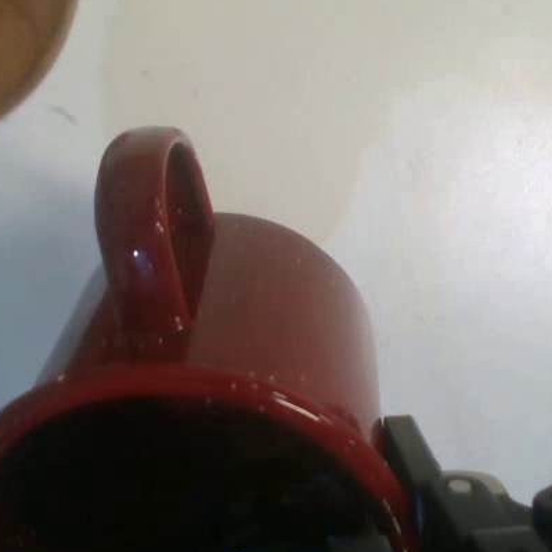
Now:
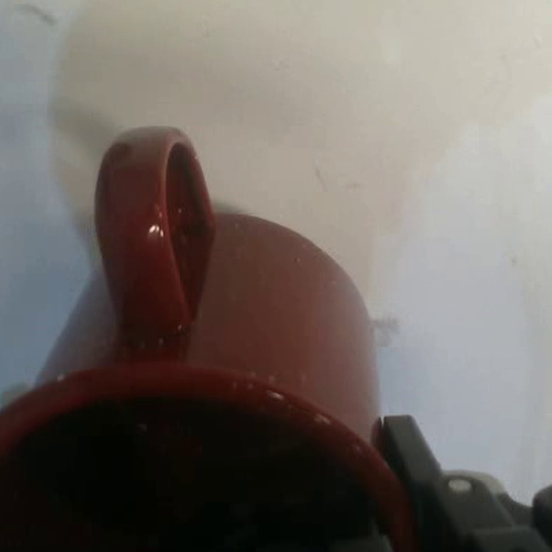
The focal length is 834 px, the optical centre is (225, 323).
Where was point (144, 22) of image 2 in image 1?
[143, 121]
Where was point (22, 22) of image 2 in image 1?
[51, 116]
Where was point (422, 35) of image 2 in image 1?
[351, 141]
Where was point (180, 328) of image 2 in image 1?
moved
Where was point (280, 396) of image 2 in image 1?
moved
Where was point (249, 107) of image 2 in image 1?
[220, 187]
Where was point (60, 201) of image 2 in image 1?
[68, 252]
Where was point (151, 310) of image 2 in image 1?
moved
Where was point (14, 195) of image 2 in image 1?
[32, 246]
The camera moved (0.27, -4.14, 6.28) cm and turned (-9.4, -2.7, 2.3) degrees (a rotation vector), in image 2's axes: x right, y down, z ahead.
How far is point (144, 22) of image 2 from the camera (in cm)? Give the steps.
Same point in image 1: (143, 121)
Lens distortion: small
Without the rotation = (143, 121) rotated by (9.4, 2.7, -2.3) degrees = (168, -27)
Shift in y = -27 − 22 = -49 px
Pixels from centre = -27 − 323 = -350 px
Depth = (focal length × move down − pixels from centre × move ahead) / shift = (834 × (-4.14) − (-350) × 6.28) / (-49) = (-3452.76 − (-2198)) / (-49) = -1254.76 / (-49) = 25.6 cm
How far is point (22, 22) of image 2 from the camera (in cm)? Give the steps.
Same point in image 1: (51, 116)
Lens distortion: small
Without the rotation = (51, 116) rotated by (9.4, 2.7, -2.3) degrees = (72, -27)
Shift in x = 72 − 22 = 50 px
Pixels from centre = 72 − 225 = -153 px
Depth = (focal length × move right − pixels from centre × move ahead) / shift = (834 × 0.27 − (-153) × 6.28) / 50 = (225.18 − (-960.84)) / 50 = 1186.02 / 50 = 23.7 cm
